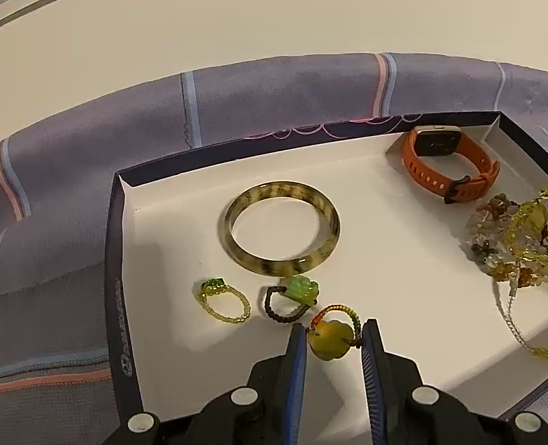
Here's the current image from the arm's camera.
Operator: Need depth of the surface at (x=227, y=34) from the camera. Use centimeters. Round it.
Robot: About 24 cm.
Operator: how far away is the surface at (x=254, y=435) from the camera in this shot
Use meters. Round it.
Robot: About 0.07 m.
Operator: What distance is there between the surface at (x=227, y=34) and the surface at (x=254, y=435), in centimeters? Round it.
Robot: About 26 cm.
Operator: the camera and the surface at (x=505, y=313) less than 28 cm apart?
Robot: Yes.
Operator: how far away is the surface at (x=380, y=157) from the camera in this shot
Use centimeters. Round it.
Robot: About 22 cm.
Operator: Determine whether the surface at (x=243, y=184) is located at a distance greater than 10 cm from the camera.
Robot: Yes.
